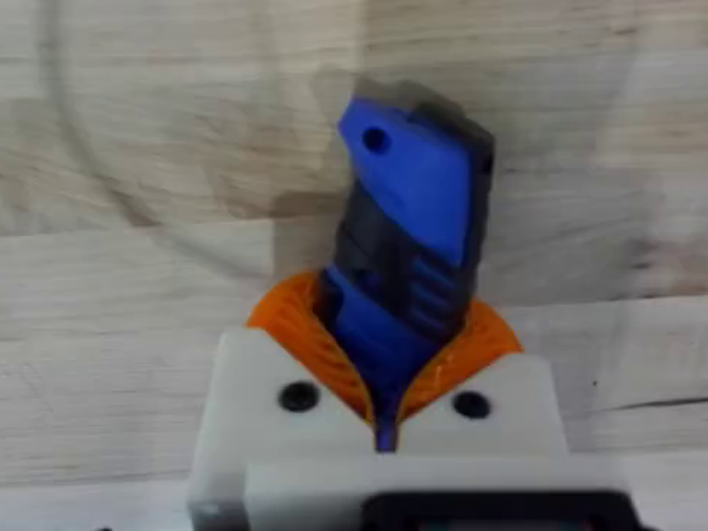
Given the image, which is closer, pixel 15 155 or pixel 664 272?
pixel 15 155

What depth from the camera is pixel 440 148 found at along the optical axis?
0.15 meters

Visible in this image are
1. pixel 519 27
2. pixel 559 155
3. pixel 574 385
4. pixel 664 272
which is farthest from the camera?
pixel 574 385

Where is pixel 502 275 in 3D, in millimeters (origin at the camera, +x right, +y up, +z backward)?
(55, -4, -200)

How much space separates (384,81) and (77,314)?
0.474 ft

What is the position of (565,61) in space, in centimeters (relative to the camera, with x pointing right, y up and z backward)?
(6.4, 6.1, -16.0)

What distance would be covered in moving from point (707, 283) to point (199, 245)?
0.622ft

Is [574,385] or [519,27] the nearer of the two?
[519,27]

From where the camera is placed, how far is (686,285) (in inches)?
7.96

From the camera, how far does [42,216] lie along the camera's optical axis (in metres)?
0.19

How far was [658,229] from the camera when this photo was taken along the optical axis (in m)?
0.19

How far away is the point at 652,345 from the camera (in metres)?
0.22

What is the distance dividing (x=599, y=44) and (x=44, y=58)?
0.16 metres

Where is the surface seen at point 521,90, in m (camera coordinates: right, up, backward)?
(0.052, 0.054, -0.164)

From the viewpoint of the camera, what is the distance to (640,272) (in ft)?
0.65

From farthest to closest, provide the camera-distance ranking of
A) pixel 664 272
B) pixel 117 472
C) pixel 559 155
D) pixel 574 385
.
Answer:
pixel 117 472, pixel 574 385, pixel 664 272, pixel 559 155

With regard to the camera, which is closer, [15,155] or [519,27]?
[519,27]

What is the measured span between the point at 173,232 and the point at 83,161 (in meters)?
0.04

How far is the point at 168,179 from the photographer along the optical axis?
180 millimetres

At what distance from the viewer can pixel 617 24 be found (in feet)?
0.51

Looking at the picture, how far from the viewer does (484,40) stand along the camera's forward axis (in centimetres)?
15.6

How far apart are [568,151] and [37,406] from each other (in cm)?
23.6

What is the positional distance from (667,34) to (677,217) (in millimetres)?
64
